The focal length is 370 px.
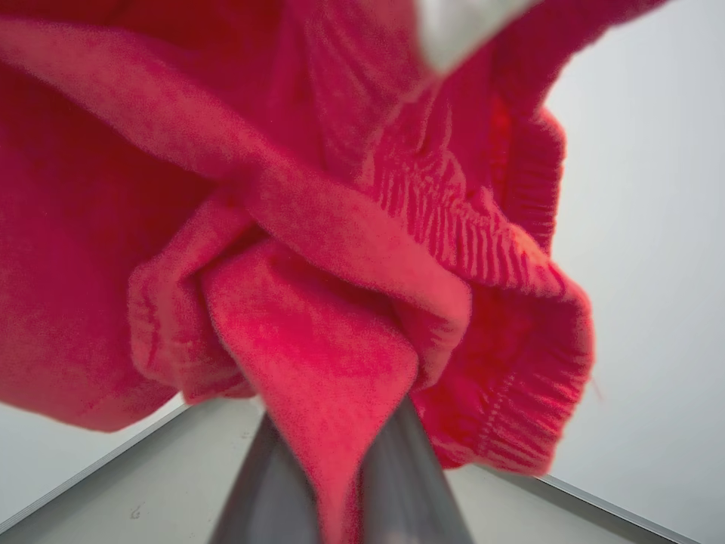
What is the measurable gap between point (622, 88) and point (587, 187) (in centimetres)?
12.2

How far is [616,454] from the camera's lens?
1.959 feet

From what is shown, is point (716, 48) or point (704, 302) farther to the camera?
point (704, 302)

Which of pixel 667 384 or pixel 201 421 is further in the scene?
pixel 201 421

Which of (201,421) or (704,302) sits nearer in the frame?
(704,302)

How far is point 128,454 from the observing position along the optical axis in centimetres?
65.8

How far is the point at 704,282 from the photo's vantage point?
487mm

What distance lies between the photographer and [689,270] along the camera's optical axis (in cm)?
49.1

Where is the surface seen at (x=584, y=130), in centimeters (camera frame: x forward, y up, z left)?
(49.3, 18.2, -28.3)

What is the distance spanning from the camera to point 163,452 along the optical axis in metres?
0.677

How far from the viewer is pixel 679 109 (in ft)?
1.459

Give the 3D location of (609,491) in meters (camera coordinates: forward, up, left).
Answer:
(0.619, -0.355, -0.399)

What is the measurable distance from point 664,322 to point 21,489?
0.919 metres

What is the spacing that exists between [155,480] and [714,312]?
886 millimetres

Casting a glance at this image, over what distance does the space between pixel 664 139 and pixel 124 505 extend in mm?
945

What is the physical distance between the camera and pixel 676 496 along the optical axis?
57.2cm

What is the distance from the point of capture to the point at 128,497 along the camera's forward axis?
1.921ft

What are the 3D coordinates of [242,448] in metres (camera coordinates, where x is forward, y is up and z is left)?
(0.712, -0.352, 0.239)

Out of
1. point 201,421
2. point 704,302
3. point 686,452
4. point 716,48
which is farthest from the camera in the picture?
point 201,421

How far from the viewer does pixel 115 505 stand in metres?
0.568

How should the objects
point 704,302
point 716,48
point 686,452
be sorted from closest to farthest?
point 716,48 < point 704,302 < point 686,452

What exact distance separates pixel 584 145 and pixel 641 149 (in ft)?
0.201

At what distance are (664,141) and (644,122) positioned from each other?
1.28 inches
